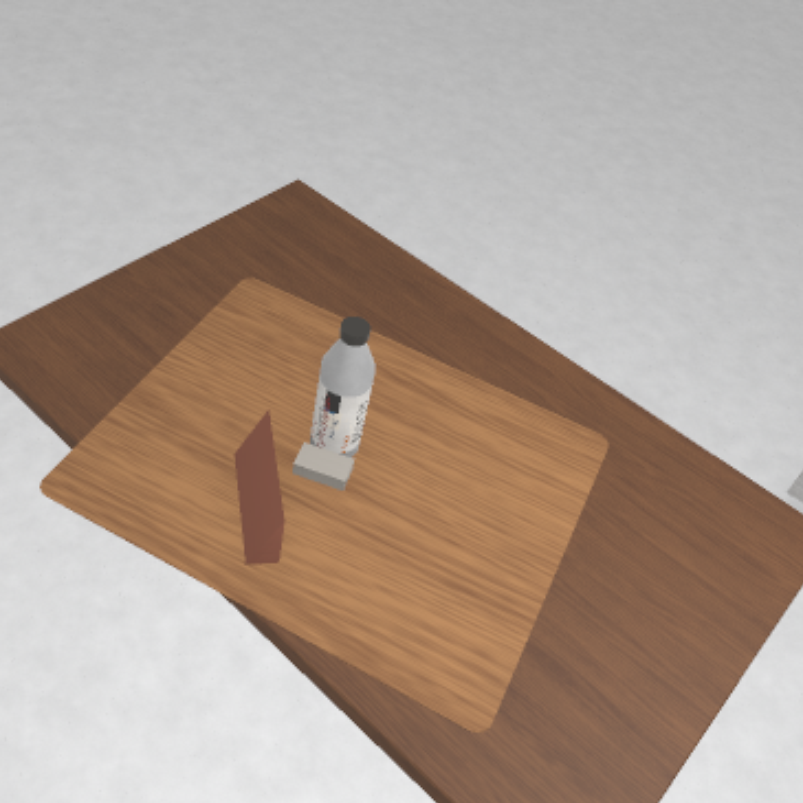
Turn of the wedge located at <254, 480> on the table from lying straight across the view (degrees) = 78 deg
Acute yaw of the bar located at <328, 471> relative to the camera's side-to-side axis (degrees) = 16 deg
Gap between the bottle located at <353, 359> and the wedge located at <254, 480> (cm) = 5.4 cm
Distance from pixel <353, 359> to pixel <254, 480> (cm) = 16.6 cm
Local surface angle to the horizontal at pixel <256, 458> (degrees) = 65 deg
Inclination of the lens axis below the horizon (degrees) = 47 deg
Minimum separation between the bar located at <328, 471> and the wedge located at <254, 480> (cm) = 2.7 cm
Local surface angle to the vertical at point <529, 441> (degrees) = 90 deg
